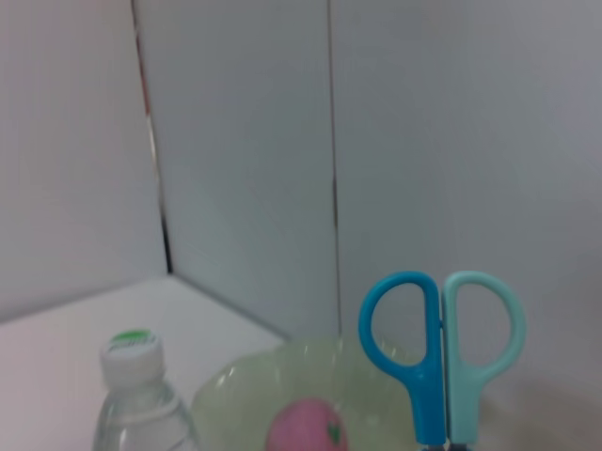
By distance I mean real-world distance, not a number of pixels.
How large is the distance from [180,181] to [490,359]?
1.707ft

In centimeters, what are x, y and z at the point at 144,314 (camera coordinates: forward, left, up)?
(76.7, 21.9, -11.8)

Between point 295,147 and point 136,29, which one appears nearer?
point 295,147

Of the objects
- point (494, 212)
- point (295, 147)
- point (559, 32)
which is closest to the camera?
point (559, 32)

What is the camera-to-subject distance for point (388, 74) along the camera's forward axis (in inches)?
18.08

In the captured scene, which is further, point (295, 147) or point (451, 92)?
point (295, 147)

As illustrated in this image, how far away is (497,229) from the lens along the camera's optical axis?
1.356ft

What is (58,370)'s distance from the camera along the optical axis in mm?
639

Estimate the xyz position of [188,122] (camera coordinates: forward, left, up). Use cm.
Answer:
(75.1, 15.6, 13.7)

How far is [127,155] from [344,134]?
1.405ft

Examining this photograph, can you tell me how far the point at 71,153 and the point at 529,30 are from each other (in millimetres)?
626

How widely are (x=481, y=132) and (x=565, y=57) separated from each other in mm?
76

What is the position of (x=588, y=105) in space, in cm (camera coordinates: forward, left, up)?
(34.1, -16.7, 7.2)

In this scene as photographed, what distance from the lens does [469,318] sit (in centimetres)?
45.3

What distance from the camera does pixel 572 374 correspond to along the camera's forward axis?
0.393 m

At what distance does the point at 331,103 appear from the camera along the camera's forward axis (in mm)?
522

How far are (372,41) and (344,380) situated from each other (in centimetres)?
30.0

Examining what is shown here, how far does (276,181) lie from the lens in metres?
0.622

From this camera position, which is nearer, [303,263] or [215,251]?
[303,263]

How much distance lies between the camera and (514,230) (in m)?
0.402

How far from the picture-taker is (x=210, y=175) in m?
0.739

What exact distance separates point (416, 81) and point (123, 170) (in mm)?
526

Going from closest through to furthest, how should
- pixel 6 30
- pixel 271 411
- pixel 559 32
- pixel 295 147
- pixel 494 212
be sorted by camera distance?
pixel 559 32, pixel 494 212, pixel 271 411, pixel 295 147, pixel 6 30
